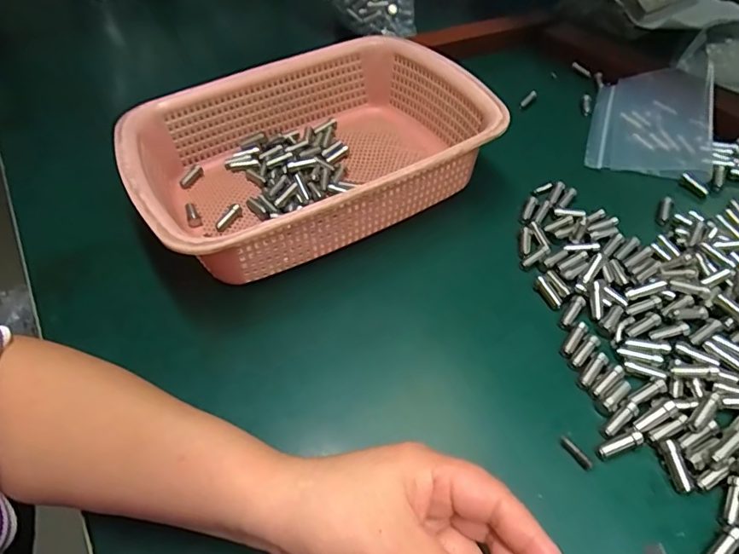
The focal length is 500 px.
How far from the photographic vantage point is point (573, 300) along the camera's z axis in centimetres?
36.4

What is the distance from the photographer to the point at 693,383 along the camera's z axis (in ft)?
1.032

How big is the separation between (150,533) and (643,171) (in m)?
0.482

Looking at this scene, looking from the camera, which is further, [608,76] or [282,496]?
[608,76]

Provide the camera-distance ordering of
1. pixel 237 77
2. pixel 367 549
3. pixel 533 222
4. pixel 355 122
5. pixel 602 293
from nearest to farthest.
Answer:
1. pixel 367 549
2. pixel 602 293
3. pixel 533 222
4. pixel 237 77
5. pixel 355 122

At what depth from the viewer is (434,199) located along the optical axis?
425 mm

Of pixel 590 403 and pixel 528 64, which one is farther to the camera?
pixel 528 64

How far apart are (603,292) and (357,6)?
0.487 metres

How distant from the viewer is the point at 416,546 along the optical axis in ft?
0.676

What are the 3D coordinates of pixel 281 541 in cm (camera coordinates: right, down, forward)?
(-3.8, 11.5, 21.7)

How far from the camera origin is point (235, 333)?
36.7 cm

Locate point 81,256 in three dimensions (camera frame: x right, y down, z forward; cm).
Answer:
(-24.6, -1.8, 42.7)

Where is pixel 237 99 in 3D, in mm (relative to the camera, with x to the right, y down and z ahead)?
(-127, -171, 482)

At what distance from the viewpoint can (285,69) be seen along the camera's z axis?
0.486m

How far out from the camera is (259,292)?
1.273 ft

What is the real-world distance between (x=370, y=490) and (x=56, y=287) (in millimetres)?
323

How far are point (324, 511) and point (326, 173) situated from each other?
33.4 cm

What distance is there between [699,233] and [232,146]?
0.426 m

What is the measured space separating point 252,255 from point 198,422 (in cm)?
14.2

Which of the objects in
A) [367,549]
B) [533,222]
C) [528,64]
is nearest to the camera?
[367,549]

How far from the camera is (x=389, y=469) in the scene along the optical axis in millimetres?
226

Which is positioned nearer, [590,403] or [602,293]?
[590,403]

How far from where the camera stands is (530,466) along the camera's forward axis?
11.48 inches
